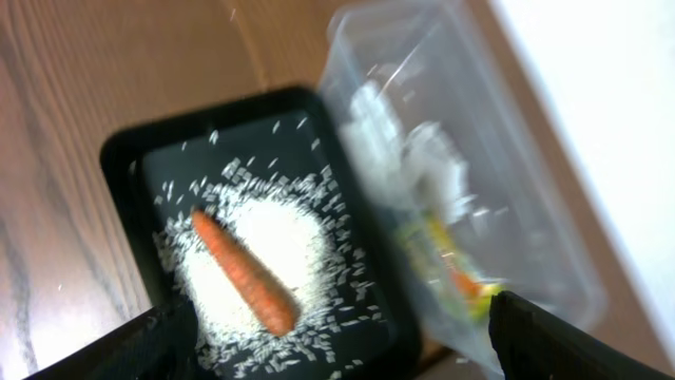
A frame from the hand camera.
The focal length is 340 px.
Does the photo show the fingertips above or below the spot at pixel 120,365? Above.
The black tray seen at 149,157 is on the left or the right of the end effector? Left.
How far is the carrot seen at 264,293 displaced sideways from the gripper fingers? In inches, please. 2.4 in left.
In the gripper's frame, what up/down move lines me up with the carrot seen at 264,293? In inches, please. 5.0 in down.
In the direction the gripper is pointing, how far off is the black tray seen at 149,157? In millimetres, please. Around 207 mm.
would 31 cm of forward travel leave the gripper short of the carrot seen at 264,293 No.
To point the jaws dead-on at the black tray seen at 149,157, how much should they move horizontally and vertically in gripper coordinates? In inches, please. 6.5 in left and 1.3 in down.
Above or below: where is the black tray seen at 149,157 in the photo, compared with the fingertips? Above.
